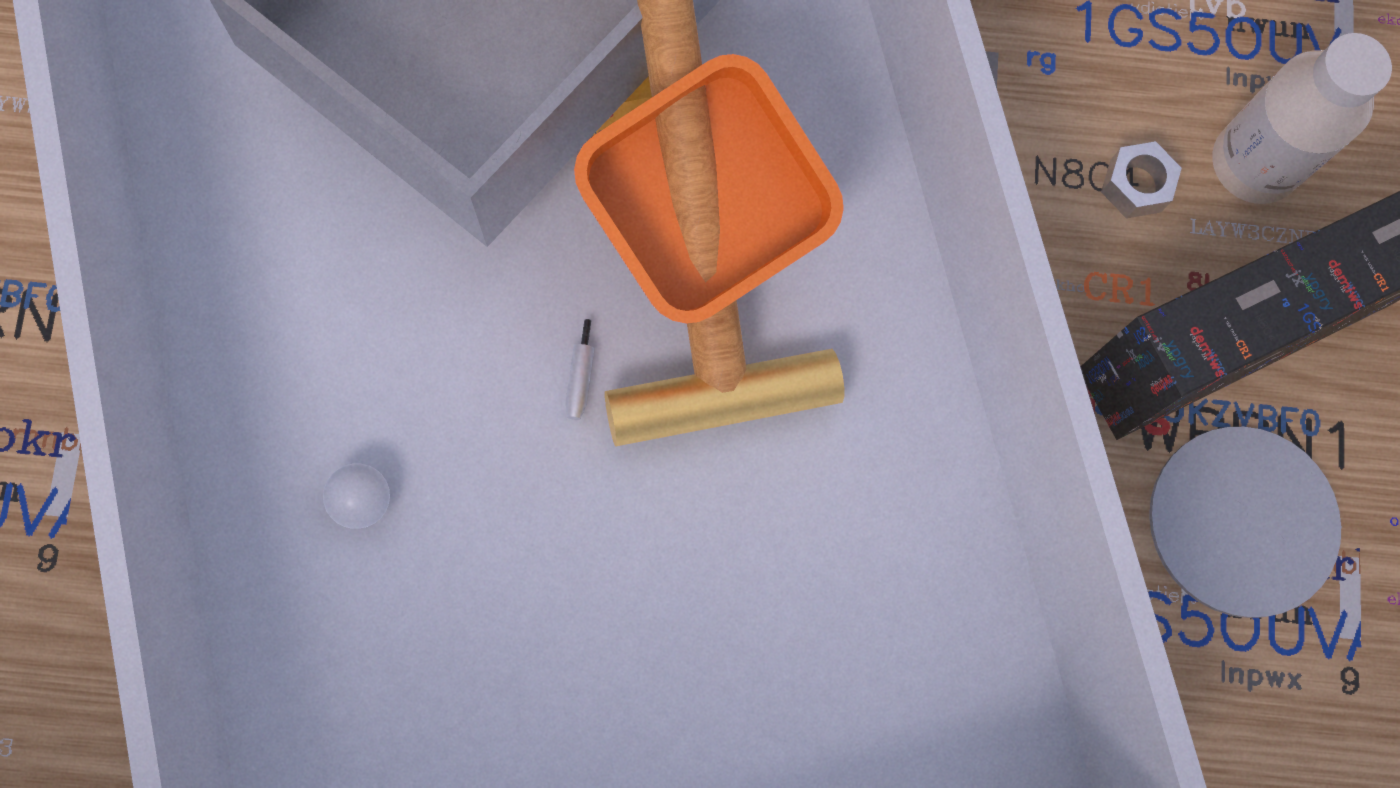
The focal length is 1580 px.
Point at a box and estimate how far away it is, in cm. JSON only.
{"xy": [1248, 318], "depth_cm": 69.1}
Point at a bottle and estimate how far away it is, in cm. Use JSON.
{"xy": [1301, 118], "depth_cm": 72.3}
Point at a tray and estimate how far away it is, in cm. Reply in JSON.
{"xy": [753, 184], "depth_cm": 71.9}
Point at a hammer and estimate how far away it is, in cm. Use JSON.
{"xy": [697, 215], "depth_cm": 71.4}
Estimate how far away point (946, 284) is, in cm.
78.2
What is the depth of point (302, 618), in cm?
72.7
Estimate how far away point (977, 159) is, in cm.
69.5
